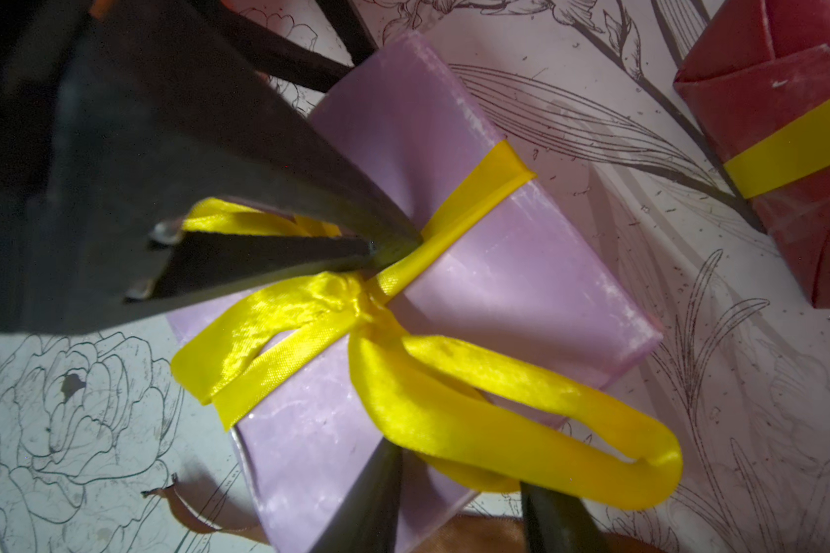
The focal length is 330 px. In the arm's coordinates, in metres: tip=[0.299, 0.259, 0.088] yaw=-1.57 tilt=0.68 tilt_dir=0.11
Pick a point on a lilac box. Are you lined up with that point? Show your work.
Lilac box: at (510, 280)
Going straight down, the gripper lands at: (459, 452)
Gap right in the image ~ 0.015 m
Gap up in the image ~ 0.046 m
Image right, in the arm's axes = (cos(yaw), sin(yaw)) = (cos(-1.57), sin(-1.57)) = (0.001, -1.000)
Image up, in the arm's axes = (-sin(yaw), cos(yaw)) = (1.000, 0.001)
Move = gap right * image right + gap up * image up = 0.015 * (0.001, -1.000) + 0.046 * (1.000, 0.001) = (0.046, -0.015) m
New position = tip + move = (0.299, 0.259) + (0.046, -0.015) = (0.345, 0.244) m
Length of the move = sqrt(0.046**2 + (-0.015)**2) = 0.048 m
Lined up (within 0.02 m)? 0.048 >= 0.02, so no
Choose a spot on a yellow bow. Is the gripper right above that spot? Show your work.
Yellow bow: at (506, 419)
Going straight down, the gripper lands at: (459, 452)
Gap right in the image ~ 0.013 m
Gap up in the image ~ 0.012 m
Image right, in the arm's axes = (cos(yaw), sin(yaw)) = (cos(-1.57), sin(-1.57)) = (0.001, -1.000)
Image up, in the arm's axes = (-sin(yaw), cos(yaw)) = (1.000, 0.001)
Move = gap right * image right + gap up * image up = 0.013 * (0.001, -1.000) + 0.012 * (1.000, 0.001) = (0.012, -0.013) m
New position = tip + move = (0.299, 0.259) + (0.012, -0.013) = (0.311, 0.246) m
Length of the move = sqrt(0.012**2 + (-0.013)**2) = 0.018 m
Lined up (within 0.02 m)? 0.018 < 0.02, so yes
